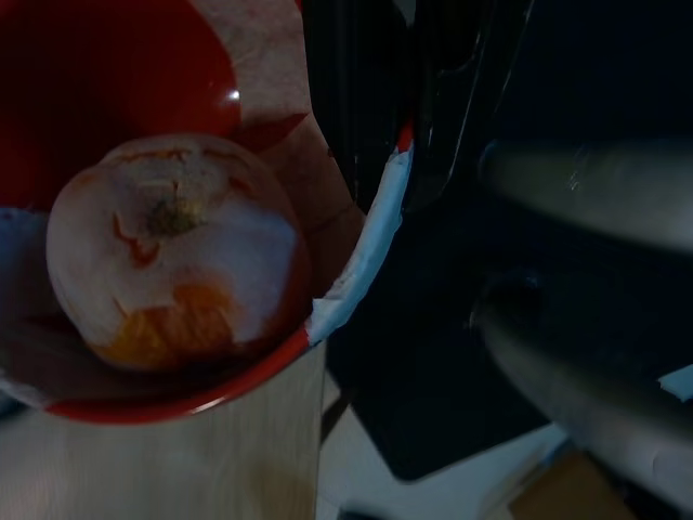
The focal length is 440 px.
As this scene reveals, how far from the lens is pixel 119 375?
93 mm

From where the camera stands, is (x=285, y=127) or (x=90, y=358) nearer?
(x=90, y=358)

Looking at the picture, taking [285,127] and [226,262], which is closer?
[226,262]

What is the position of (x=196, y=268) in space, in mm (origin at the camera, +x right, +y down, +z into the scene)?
(-29, 3, 85)

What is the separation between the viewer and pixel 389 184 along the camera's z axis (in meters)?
0.07

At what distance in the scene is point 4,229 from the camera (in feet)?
0.37

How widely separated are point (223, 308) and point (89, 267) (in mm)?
29

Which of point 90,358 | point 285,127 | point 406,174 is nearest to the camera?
point 406,174

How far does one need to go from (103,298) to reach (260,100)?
8.0cm

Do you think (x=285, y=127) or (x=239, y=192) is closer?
(x=239, y=192)

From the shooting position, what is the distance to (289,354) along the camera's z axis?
0.257 feet

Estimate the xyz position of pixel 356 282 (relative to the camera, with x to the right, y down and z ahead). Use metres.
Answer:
(0.002, 0.005, 0.074)

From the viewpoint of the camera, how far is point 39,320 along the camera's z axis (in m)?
0.11

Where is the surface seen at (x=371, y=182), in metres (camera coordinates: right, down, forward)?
(0.004, -0.013, 0.078)

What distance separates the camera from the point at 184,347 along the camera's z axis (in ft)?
0.28

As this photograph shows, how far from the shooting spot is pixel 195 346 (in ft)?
0.28

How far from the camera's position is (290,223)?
0.10 m

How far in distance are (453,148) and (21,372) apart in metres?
0.09

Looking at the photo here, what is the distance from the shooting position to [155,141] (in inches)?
4.12

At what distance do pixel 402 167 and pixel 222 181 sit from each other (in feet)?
0.14

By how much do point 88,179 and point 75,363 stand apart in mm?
41

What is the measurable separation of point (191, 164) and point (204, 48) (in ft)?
0.18

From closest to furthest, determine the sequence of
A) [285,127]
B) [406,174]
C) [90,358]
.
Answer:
[406,174] < [90,358] < [285,127]
